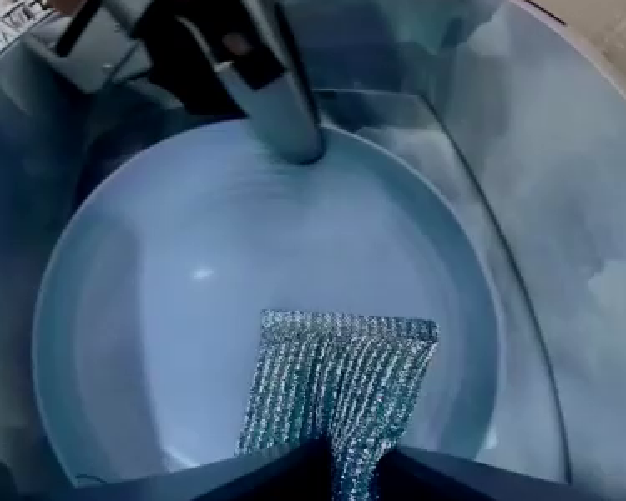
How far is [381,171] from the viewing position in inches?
6.21

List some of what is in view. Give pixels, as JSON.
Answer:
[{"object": "silvery mesh scrubber", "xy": [334, 389]}]

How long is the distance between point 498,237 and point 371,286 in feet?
0.406

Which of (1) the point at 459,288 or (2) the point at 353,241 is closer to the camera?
(1) the point at 459,288

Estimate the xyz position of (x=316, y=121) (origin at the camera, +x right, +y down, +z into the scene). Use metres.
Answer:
(0.000, -0.075, 0.147)

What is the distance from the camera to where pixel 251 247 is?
0.157 metres

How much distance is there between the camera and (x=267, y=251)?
15.6 cm

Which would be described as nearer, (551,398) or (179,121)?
(551,398)

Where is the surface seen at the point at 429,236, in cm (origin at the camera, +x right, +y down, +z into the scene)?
(7.0, -1.1, 14.5)

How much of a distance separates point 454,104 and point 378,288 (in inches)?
7.60

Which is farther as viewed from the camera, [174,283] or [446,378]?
[174,283]

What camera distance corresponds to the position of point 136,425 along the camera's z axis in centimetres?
10.9

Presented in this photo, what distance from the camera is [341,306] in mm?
139

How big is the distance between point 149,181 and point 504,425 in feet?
0.935

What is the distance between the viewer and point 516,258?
0.513ft

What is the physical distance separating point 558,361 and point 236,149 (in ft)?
0.868

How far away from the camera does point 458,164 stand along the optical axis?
0.208m

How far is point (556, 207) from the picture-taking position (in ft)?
0.387
